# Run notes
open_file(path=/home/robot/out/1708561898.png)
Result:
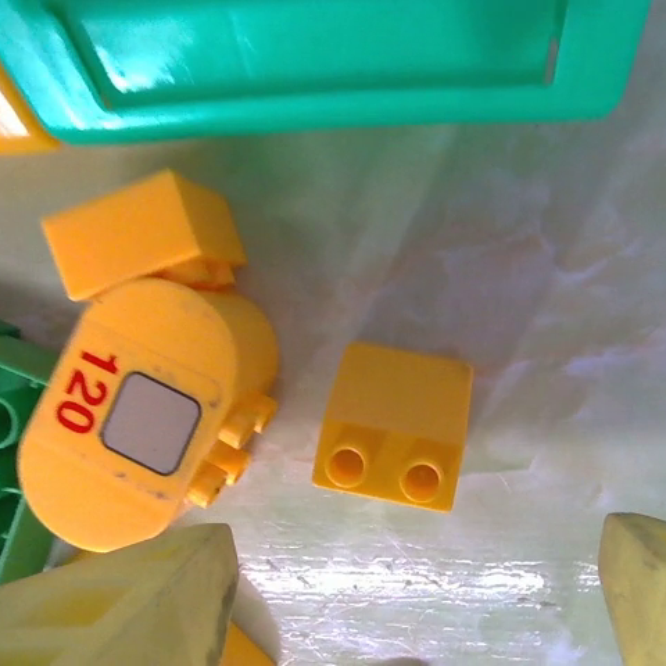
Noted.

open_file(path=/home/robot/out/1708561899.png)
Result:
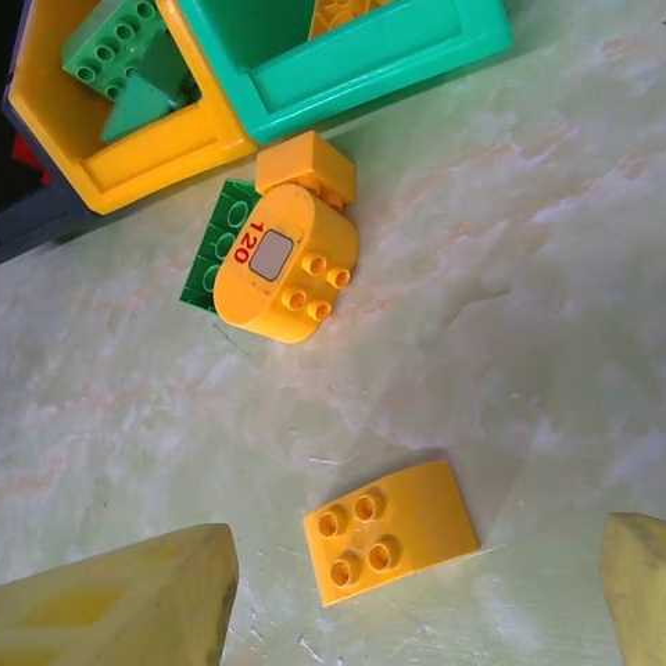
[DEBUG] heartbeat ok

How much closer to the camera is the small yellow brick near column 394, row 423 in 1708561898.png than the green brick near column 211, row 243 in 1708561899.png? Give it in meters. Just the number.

0.135

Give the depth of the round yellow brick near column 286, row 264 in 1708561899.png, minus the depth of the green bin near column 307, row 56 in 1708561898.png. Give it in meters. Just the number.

0.108

